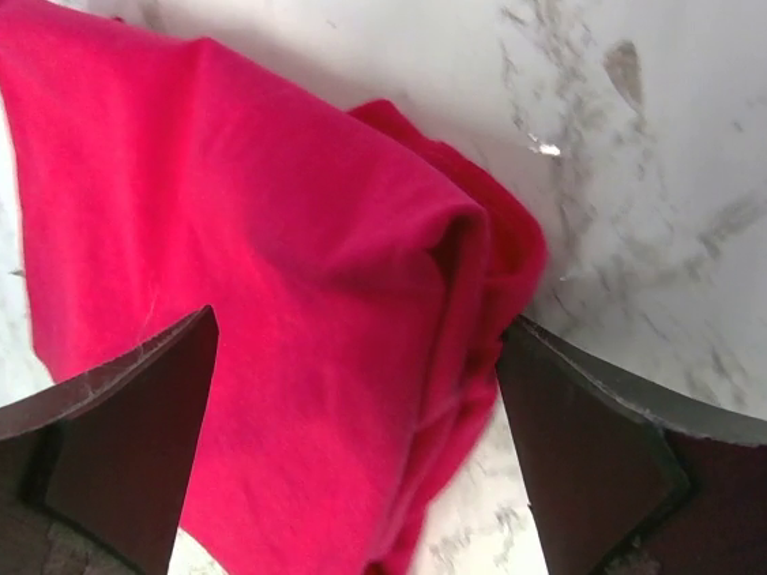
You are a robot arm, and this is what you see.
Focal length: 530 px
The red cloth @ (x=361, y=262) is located 0.8 in from the end effector's fingertips.
